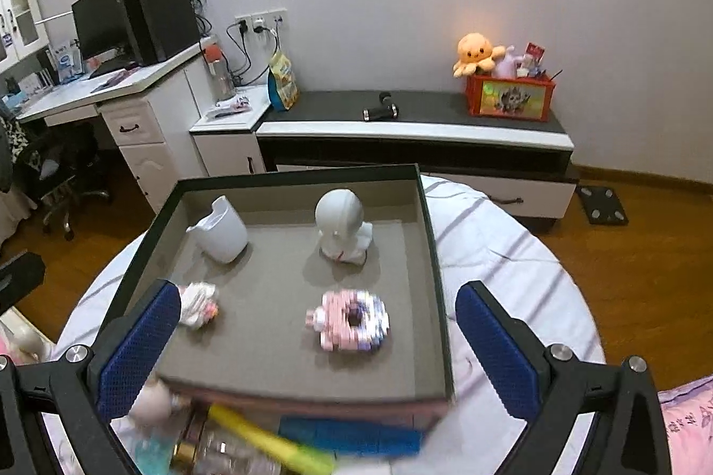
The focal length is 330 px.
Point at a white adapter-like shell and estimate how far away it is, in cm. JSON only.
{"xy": [221, 234], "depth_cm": 31.0}
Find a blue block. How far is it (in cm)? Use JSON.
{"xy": [350, 435], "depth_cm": 17.9}
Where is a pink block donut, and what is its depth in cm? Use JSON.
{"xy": [350, 321], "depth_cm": 24.1}
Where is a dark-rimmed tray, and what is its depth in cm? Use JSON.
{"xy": [438, 279], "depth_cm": 22.3}
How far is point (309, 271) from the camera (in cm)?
30.9
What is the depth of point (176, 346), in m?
0.259
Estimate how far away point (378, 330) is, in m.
0.228
